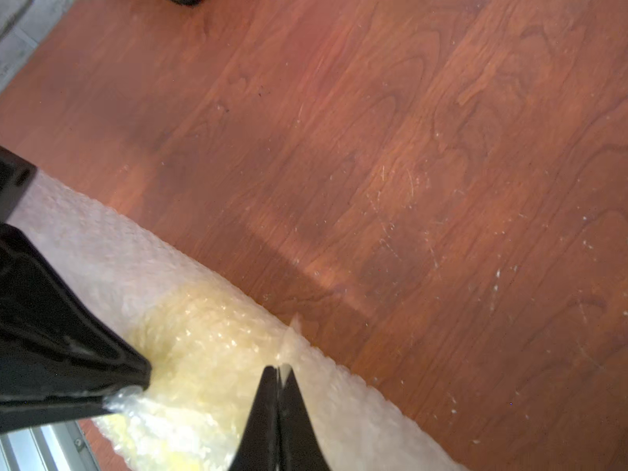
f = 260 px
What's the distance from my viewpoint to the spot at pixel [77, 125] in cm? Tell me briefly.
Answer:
The spot at pixel [77, 125] sits 25.9 cm from the camera.
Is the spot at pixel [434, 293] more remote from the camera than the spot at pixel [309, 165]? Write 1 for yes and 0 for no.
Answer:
0
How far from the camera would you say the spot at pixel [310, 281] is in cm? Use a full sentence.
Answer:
The image puts the spot at pixel [310, 281] at a depth of 18.0 cm.
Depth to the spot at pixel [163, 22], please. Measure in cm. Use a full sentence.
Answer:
The spot at pixel [163, 22] appears at a camera distance of 27.3 cm.
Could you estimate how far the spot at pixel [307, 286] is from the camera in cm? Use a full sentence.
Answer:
By my estimate, the spot at pixel [307, 286] is 18.0 cm from the camera.
